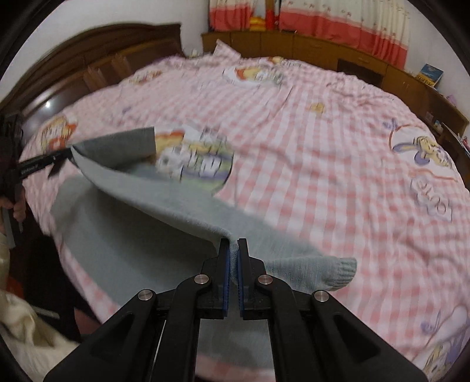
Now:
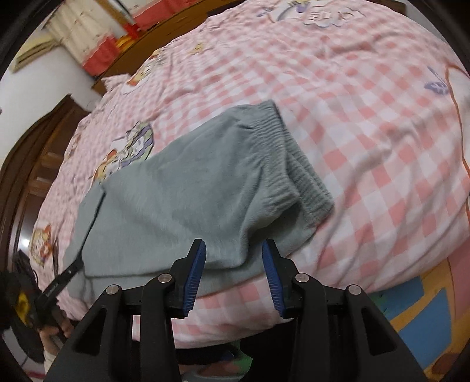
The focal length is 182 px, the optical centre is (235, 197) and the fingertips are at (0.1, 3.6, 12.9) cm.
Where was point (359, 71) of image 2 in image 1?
[402, 278]
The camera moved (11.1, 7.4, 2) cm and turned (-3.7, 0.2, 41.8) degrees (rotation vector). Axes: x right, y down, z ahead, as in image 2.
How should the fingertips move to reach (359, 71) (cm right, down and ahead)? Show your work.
Same point in image 1: (402, 278)
Lens distortion: too large to triangulate
Depth ≈ 14.9 cm
Right of the camera ≈ 16.0 cm
Down from the camera ≈ -16.4 cm
From the fingertips = (right, down, depth) - fingertips = (16.0, -16.4, 14.9) - (0.1, 3.6, 12.9) = (15.9, -20.0, 2.0) cm
Between the fingers? no
